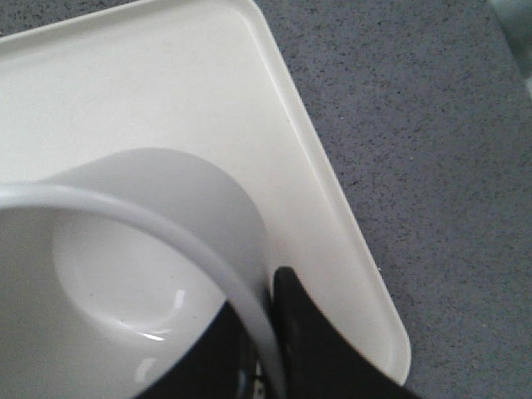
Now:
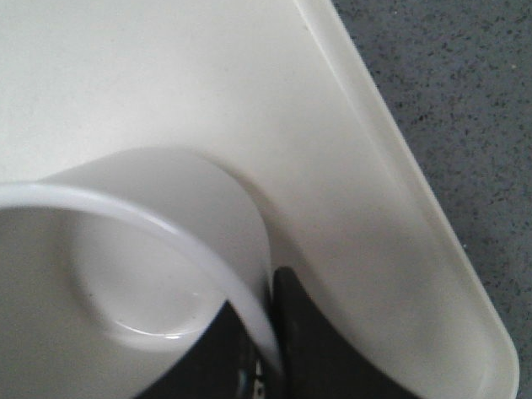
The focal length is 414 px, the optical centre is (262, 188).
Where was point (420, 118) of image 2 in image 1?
[354, 183]
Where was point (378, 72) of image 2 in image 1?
[330, 151]
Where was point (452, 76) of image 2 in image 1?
[374, 159]
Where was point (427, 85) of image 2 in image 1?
[359, 163]
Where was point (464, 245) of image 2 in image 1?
[379, 268]
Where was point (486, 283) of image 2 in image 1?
[392, 295]
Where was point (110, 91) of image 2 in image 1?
[163, 144]
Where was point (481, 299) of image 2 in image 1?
[387, 302]
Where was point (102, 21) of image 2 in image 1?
[164, 101]
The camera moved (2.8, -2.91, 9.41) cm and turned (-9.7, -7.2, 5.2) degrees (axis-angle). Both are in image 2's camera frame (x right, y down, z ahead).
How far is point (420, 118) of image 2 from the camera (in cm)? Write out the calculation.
Match in image 1: (354, 183)
Lens distortion: small
Without the rotation = (354, 183) rotated by (9.7, 7.2, -5.2) degrees = (409, 99)
Disparity in y = 99 − 118 = -19 px
Pixels from centre = 99 − 188 = -89 px
Depth = (focal length × move down − pixels from centre × move ahead) ÷ disparity = (414 × (-2.91) − (-89) × 9.41) ÷ (-19) = (-1204.74 − (-837.49)) ÷ (-19) = -367.25 ÷ (-19) = 19.3 cm
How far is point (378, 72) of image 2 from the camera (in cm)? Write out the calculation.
Match in image 1: (330, 151)
Lens distortion: small
Without the rotation = (330, 151) rotated by (9.7, 7.2, -5.2) degrees = (381, 67)
Disparity in y = 67 − 72 = -5 px, too small to triangulate
Depth by eye ≈ 19.1 cm
